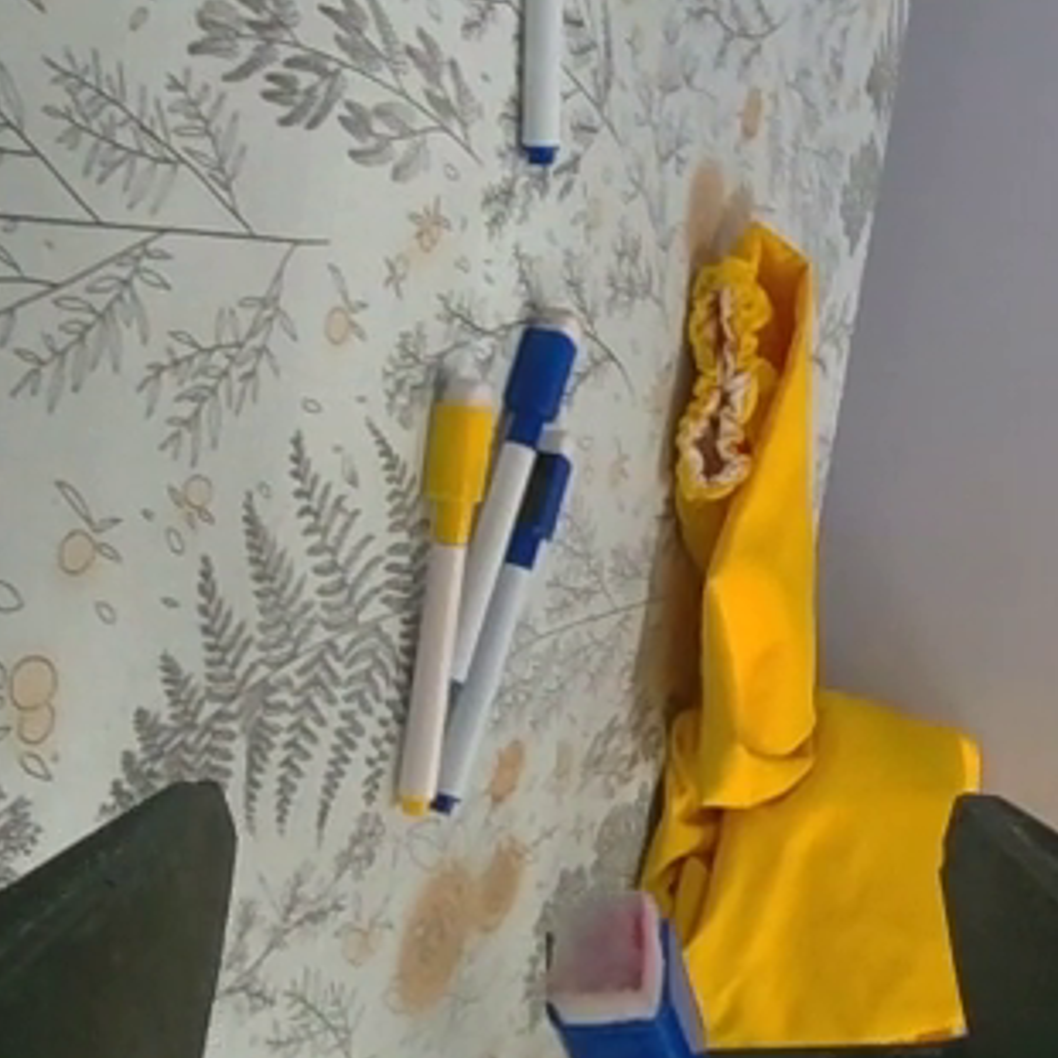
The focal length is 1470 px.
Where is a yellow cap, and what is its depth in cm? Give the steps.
Position in the image: (462, 428)
Opposite edges: (448, 544), (469, 378)
Span in pixels = √((469 − 448)² + (544 − 378)²) = 167 px
Actual span ≈ 4.2 cm
Depth = focal length × actual span ÷ span in pixels = 1470 × 4.2 ÷ 167 = 37.0 cm
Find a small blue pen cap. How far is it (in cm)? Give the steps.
Position in the image: (540, 370)
Opposite edges: (520, 442), (555, 327)
Span in pixels = √((555 − 520)² + (442 − 327)²) = 120 px
Actual span ≈ 3.3 cm
Depth = focal length × actual span ÷ span in pixels = 1470 × 3.3 ÷ 120 = 40.4 cm
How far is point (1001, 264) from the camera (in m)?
0.77
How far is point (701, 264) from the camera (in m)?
0.52
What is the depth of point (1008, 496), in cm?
77.3
